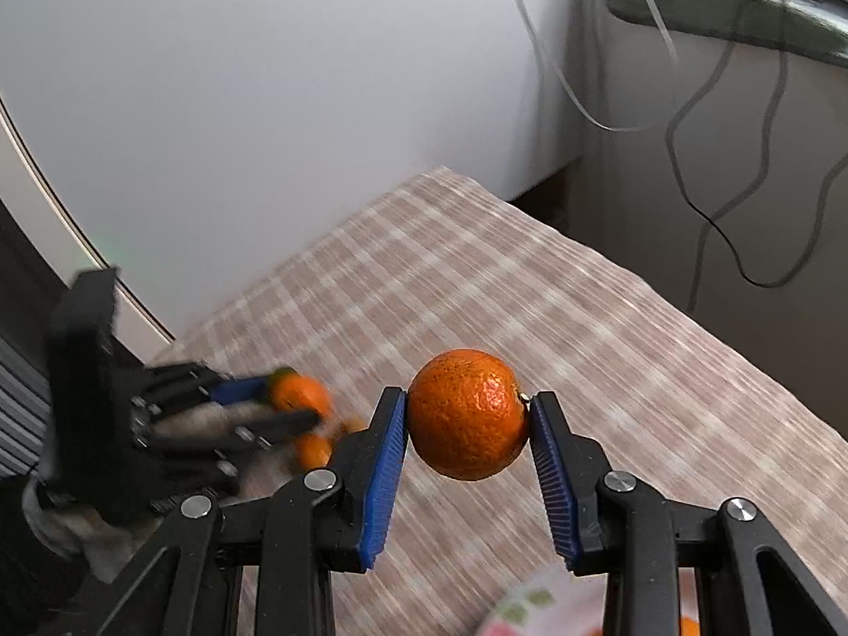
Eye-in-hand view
1. Between the patterned bowl at (502, 634) and the round mandarin at (467, 414), which is at greater depth?
The patterned bowl.
2. For a two-finger grasp, how wide is the round mandarin at (467, 414)?
3.4 cm.
